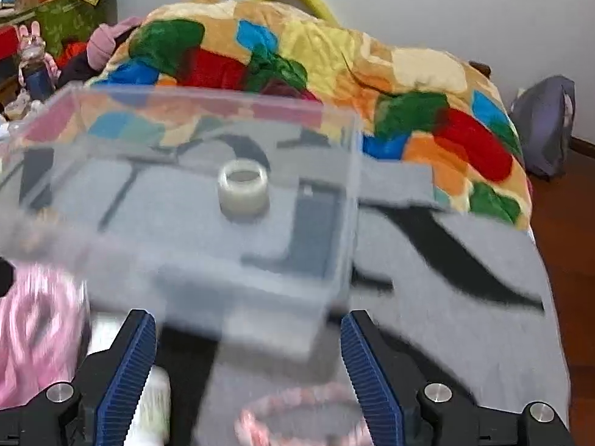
(1) Compare the depth of the white tape roll and the patchwork quilt. Which is farther?
(A) the patchwork quilt (B) the white tape roll
Solution: (A) the patchwork quilt
(2) How wide should I open the fingers to get around the white tape roll?
(A) 2.0 centimetres (B) 3.6 centimetres (C) 6.4 centimetres
Solution: (B) 3.6 centimetres
(3) Straight-line distance, the white tube at x=153, y=416 to the white tape roll at x=244, y=189?
(A) 9.9 centimetres (B) 16.4 centimetres (C) 3.6 centimetres (D) 6.0 centimetres
Solution: (B) 16.4 centimetres
(4) Along the viewing direction, how far away is the white tube?
(A) 15.7 centimetres (B) 8.7 centimetres
Solution: (A) 15.7 centimetres
